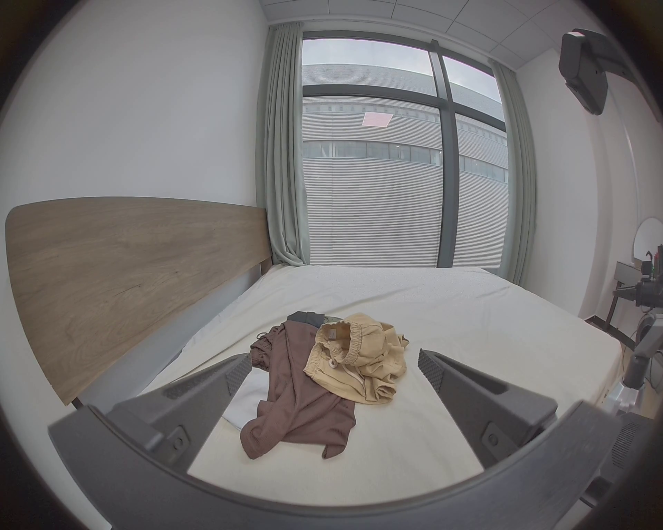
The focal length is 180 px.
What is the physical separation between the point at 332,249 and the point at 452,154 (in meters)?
1.422

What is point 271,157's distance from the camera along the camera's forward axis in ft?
3.923

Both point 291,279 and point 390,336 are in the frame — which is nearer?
point 390,336

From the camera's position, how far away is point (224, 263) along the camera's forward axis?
79.5 centimetres

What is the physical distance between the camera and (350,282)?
1.096 meters

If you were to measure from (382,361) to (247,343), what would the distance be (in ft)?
1.375

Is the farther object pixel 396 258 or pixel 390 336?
pixel 396 258

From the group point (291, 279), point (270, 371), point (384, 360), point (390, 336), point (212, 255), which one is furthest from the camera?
point (291, 279)

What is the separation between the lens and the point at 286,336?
493mm

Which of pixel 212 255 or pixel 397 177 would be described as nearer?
pixel 212 255

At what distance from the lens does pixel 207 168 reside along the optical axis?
69.1cm

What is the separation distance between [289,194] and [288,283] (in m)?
0.699

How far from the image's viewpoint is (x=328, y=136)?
4.385 ft

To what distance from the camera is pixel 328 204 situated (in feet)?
4.870

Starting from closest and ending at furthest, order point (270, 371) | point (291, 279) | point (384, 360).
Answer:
1. point (270, 371)
2. point (384, 360)
3. point (291, 279)

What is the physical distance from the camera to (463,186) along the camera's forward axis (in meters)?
1.352

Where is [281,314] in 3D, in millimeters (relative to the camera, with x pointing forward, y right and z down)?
(708, -203, 204)

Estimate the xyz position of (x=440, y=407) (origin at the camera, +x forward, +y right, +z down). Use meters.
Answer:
(0.303, 0.251, 0.329)

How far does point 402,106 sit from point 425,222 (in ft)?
3.762

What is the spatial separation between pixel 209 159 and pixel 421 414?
4.047 feet

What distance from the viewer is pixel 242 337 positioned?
0.550m

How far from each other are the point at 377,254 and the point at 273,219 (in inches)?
37.34

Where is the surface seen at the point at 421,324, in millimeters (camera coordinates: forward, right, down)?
(645, 356, 235)
